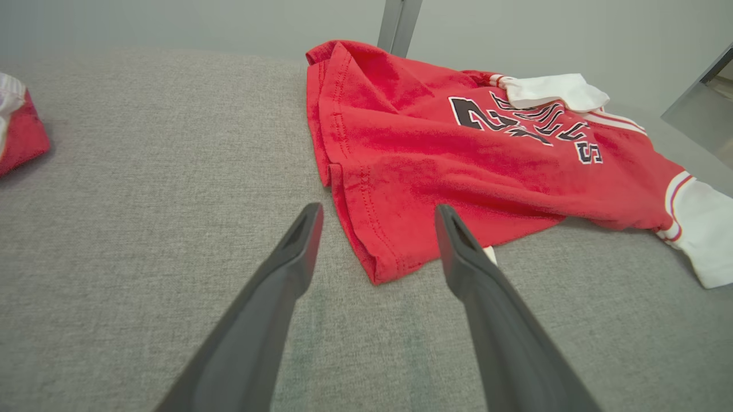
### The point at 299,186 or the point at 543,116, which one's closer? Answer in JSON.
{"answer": "point at 299,186"}

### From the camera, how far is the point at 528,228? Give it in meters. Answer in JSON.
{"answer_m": 0.199}

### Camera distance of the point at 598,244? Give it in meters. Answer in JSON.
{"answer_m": 0.208}

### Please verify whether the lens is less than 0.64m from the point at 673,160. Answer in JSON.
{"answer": true}

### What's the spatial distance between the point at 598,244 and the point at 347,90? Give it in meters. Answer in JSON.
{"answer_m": 0.235}

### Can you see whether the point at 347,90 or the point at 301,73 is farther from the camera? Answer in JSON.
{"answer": "point at 301,73"}

